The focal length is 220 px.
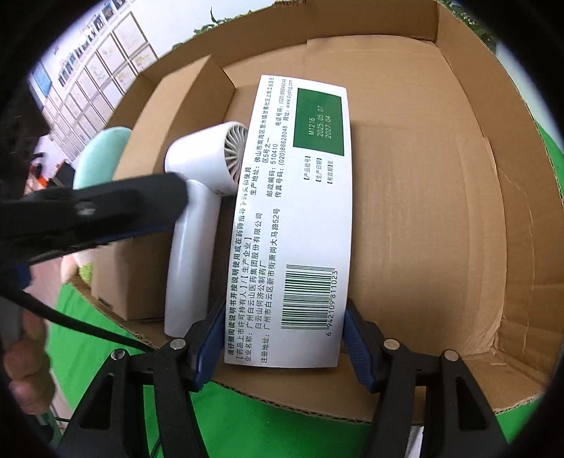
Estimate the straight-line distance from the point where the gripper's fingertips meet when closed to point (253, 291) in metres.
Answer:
0.030

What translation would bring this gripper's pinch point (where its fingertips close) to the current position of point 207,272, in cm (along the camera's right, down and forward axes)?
(-5.1, -1.7, 0.6)

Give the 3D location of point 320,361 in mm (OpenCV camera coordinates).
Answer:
(20, 66, 106)

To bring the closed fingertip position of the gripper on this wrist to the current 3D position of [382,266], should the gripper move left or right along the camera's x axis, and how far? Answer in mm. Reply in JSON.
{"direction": "right", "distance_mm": 57}

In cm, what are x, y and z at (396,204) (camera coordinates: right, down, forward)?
(7.0, -2.4, 12.0)

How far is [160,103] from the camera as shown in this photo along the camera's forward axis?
0.515ft

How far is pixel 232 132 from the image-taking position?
125 mm

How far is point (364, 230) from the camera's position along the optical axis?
125 millimetres

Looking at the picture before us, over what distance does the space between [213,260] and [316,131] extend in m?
0.115

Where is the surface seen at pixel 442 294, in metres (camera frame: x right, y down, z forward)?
(0.095, 0.031, 0.100)

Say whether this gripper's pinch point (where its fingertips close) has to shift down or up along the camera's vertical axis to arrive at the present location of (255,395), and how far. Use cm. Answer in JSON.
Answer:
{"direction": "down", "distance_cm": 3.5}

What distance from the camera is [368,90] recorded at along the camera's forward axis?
139 mm

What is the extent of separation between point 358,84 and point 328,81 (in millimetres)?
28

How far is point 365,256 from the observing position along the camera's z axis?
0.122 meters

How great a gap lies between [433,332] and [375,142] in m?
0.131

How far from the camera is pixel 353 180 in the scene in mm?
133

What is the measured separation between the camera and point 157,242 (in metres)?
0.140

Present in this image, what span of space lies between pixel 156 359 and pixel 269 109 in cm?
14.5

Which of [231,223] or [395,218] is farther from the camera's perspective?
[231,223]

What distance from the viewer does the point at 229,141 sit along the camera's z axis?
12.4 cm

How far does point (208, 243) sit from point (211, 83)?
6.66 inches

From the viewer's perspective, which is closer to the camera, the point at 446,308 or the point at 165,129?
the point at 446,308

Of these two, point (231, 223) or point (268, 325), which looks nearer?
point (268, 325)

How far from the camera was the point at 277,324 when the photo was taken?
10.6cm

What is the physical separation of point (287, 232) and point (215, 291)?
0.076 metres
